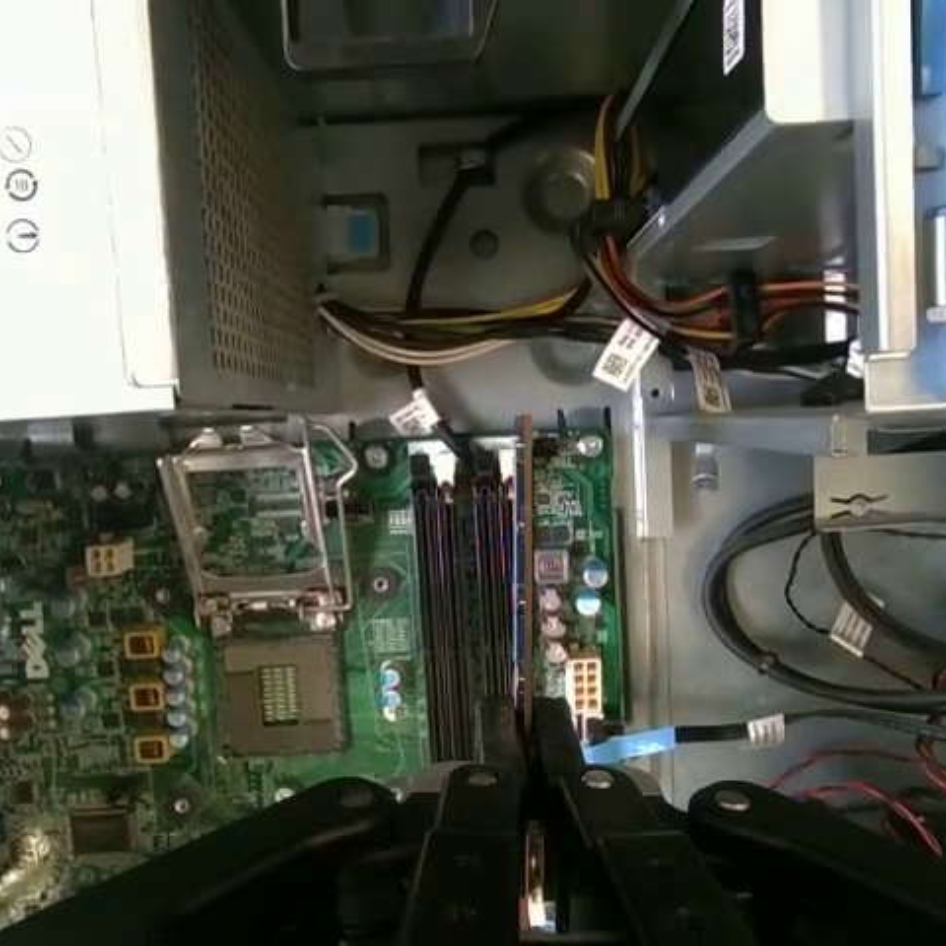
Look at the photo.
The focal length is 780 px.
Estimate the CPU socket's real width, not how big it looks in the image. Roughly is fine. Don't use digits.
four centimetres
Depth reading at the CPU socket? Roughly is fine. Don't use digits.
twenty-seven centimetres
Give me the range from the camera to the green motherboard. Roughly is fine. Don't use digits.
twenty-seven centimetres
